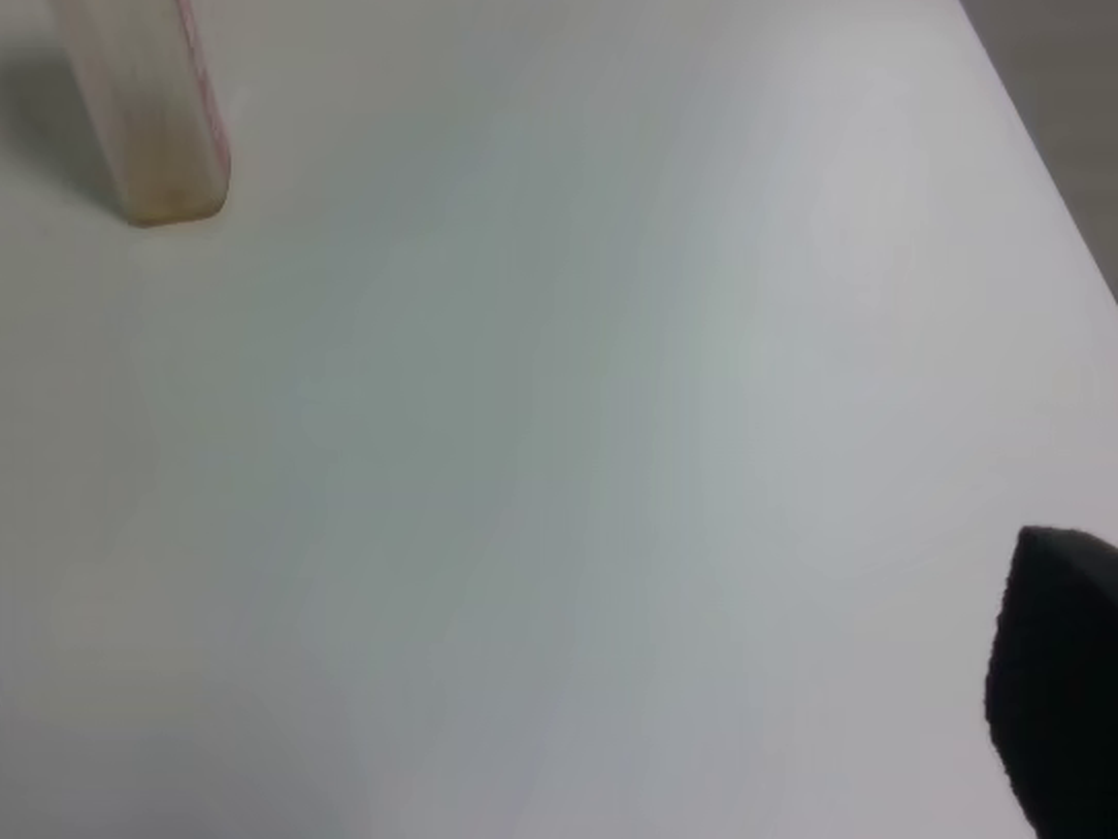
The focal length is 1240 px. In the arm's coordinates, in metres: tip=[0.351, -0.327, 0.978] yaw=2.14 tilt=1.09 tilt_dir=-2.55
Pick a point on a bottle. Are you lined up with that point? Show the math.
Bottle: at (128, 36)
Going straight down, the gripper lands: below the image
Offset right in the image ≈ -0.112 m
Offset up in the image ≈ 0.274 m
Image right, in the arm's axes = (cos(yaw), sin(yaw)) = (cos(2.14), sin(2.14)) = (-0.539, 0.842)
Image up, in the arm's axes = (-sin(yaw), cos(yaw)) = (-0.842, -0.539)
Move = offset right × image right + offset up × image up = -0.112 × (-0.539, 0.842) + 0.274 × (-0.842, -0.539) = (-0.170, -0.242) m
New position = tip + move = (0.351, -0.327) + (-0.170, -0.242) = (0.181, -0.569) m
Distance to move = √((-0.170)² + (-0.242)²) = 0.296 m
Lined up (within 0.02 m)? 0.296 ≥ 0.02, so no
